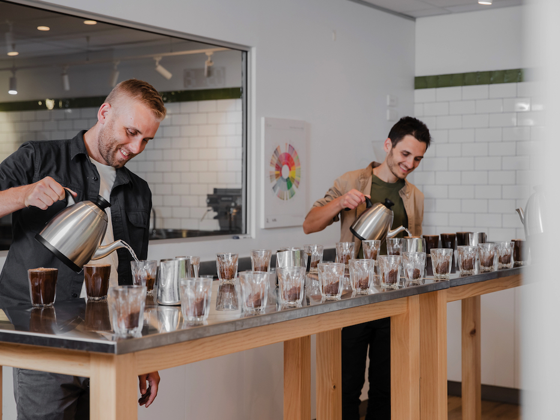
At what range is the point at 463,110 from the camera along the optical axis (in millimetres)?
5002

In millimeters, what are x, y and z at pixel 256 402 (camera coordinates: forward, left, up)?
(3274, 125, -1032)

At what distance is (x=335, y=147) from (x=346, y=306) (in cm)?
282

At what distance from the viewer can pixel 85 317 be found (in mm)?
1433

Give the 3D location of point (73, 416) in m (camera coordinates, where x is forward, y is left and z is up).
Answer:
(1.76, 0.59, -0.59)

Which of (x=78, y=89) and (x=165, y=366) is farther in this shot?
(x=78, y=89)

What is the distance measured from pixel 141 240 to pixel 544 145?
5.94ft

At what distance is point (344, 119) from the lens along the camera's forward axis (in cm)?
448

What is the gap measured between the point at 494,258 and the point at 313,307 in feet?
3.69

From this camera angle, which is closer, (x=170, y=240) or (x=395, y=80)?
(x=170, y=240)

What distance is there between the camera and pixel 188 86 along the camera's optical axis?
143 inches

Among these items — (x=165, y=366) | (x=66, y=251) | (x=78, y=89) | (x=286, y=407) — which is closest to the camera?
(x=165, y=366)

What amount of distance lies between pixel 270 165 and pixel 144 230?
171cm

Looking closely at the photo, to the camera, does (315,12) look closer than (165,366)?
No

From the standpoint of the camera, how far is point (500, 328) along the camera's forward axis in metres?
4.36

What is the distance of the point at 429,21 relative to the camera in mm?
5113

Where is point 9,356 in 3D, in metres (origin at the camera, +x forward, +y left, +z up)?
(1.34, 0.60, -0.32)

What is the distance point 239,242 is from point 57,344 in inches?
98.6

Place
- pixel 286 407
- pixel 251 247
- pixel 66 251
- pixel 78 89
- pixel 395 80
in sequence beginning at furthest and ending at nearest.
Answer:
pixel 395 80 > pixel 251 247 > pixel 78 89 > pixel 286 407 > pixel 66 251

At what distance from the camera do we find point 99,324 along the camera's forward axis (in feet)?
4.37

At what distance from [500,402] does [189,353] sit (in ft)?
12.1

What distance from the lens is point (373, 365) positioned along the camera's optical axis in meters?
3.16

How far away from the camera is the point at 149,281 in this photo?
174cm
